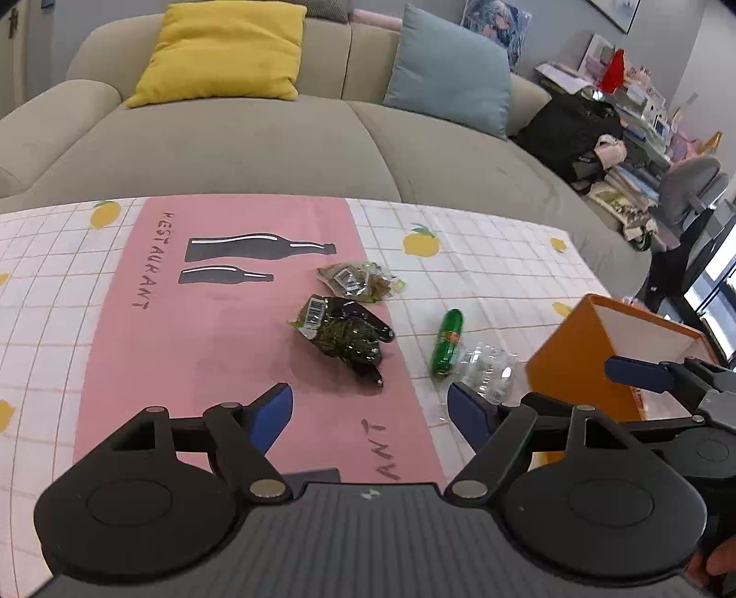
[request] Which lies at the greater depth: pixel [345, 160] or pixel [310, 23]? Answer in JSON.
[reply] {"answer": "pixel [310, 23]"}
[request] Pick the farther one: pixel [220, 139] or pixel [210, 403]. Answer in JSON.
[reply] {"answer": "pixel [220, 139]"}
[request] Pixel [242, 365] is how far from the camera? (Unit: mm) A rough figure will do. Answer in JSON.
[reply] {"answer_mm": 261}
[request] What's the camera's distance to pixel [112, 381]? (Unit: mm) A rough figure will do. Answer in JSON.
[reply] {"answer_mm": 213}
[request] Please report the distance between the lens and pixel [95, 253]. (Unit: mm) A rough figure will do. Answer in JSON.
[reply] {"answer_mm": 291}
